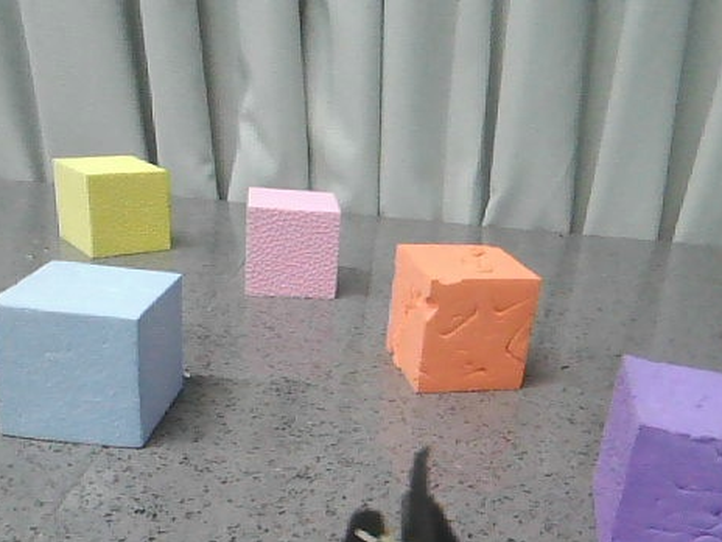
If you counted objects on each side of the photo's vertical midline, which side's count, left or right, would include the yellow cube at pixel (114, 198)?
=> left
With x increasing to the right across the image, is the x-coordinate of the yellow cube at pixel (114, 198) less than that of the purple cube at pixel (708, 466)?
=> yes
To get the purple cube at pixel (708, 466) sharp after focusing on the yellow cube at pixel (114, 198), would the focus have to move farther out?
=> no
Starting at the camera, which would the arm touch after the shorter straight move, the purple cube at pixel (708, 466) or the yellow cube at pixel (114, 198)?
=> the purple cube
